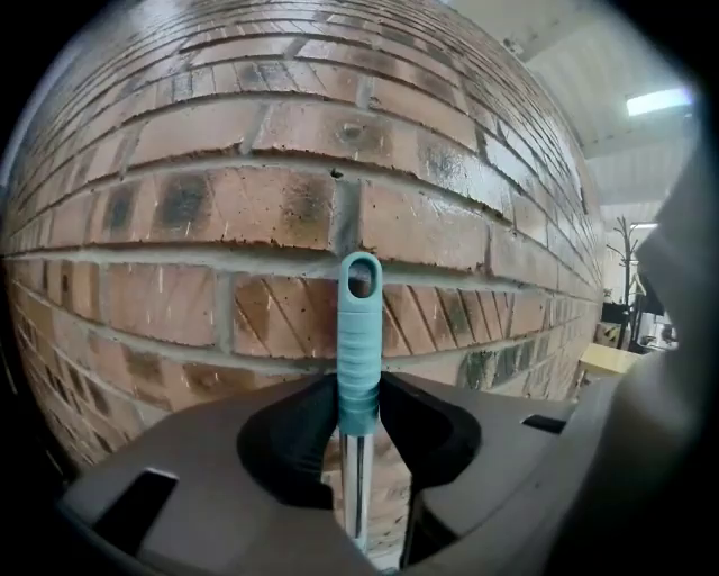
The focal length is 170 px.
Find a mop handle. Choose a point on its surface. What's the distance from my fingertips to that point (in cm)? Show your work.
Where the fingertips would meet: at (371, 365), depth: about 11.0 cm
Mop handle: at (357, 315), depth: about 9.1 cm
Forward = object depth - fingertip depth = 9.1 - 11.0 = -1.9 cm
Right of the fingertips: about -0.9 cm
Down from the fingertips: about -3.8 cm
Total distance = sqrt(forward^2 + right^2 + down^2) = sqrt((-1.9)^2 + (-0.9)^2 + (-3.8)^2) = 4.3 cm
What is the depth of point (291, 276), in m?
0.09
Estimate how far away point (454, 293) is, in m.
0.12
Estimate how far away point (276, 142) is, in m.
0.08
